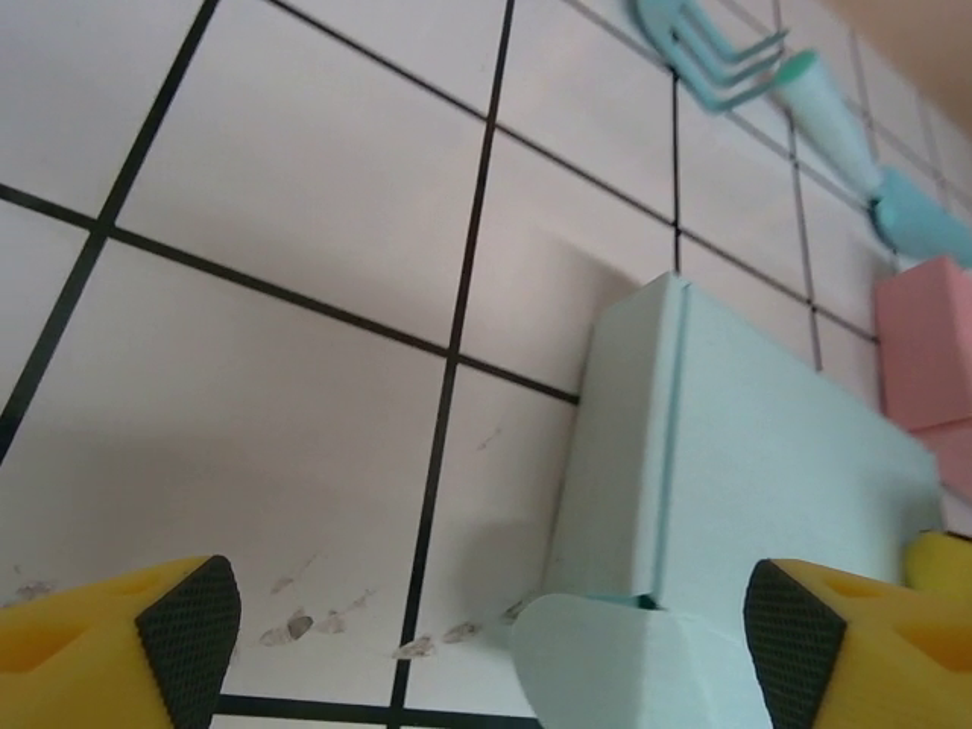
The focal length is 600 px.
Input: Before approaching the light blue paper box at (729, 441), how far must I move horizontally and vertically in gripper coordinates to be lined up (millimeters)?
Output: To center the light blue paper box at (729, 441) on the tool axis, the gripper moves 72 millimeters right and 28 millimeters down.
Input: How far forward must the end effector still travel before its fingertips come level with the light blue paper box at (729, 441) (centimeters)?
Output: Around 8.3 centimeters forward.
